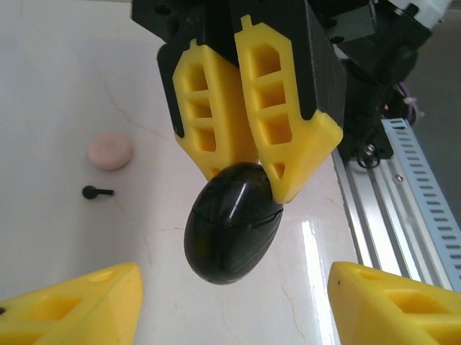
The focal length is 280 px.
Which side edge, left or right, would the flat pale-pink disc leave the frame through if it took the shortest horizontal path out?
left

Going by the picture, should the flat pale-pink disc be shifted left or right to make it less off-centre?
right

